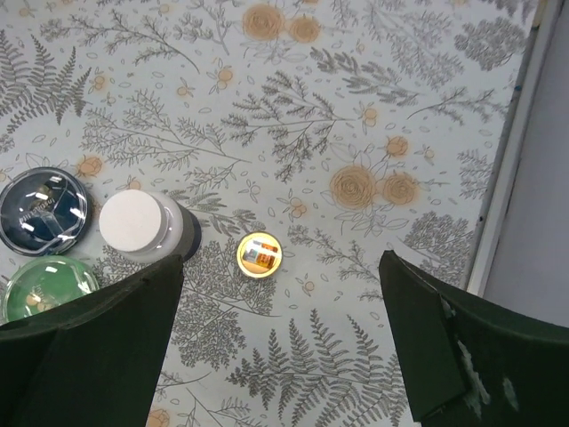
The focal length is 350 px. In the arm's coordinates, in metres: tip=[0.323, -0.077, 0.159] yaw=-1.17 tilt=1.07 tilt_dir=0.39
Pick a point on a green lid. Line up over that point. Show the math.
Green lid: at (48, 282)
Where the gripper would land: (280, 274)
Offset right in the image ≈ -0.187 m
Offset up in the image ≈ -0.008 m
Image right, in the arm's axes = (cos(yaw), sin(yaw)) = (cos(-1.17), sin(-1.17)) = (0.390, -0.921)
Image up, in the arm's axes = (-sin(yaw), cos(yaw)) = (0.921, 0.390)
Move = offset right × image right + offset up × image up = -0.187 × (0.390, -0.921) + (-0.008) × (0.921, 0.390) = (-0.080, 0.169) m
New position = tip + move = (0.323, -0.077) + (-0.080, 0.169) = (0.243, 0.092) m
Distance to move = √((-0.080)² + 0.169²) = 0.187 m
Lined up already (within 0.02 m)? 0.187 ≥ 0.02, so no
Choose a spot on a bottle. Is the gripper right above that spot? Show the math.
Bottle: at (143, 224)
Where the gripper would land: (280, 274)
Offset right in the image ≈ -0.083 m
Offset up in the image ≈ 0.027 m
Image right, in the arm's axes = (cos(yaw), sin(yaw)) = (cos(-1.17), sin(-1.17)) = (0.390, -0.921)
Image up, in the arm's axes = (-sin(yaw), cos(yaw)) = (0.921, 0.390)
Move = offset right × image right + offset up × image up = -0.083 × (0.390, -0.921) + 0.027 × (0.921, 0.390) = (-0.008, 0.087) m
New position = tip + move = (0.323, -0.077) + (-0.008, 0.087) = (0.315, 0.010) m
Distance to move = √((-0.008)² + 0.087²) = 0.087 m
Lined up (within 0.02 m)? 0.087 ≥ 0.02, so no
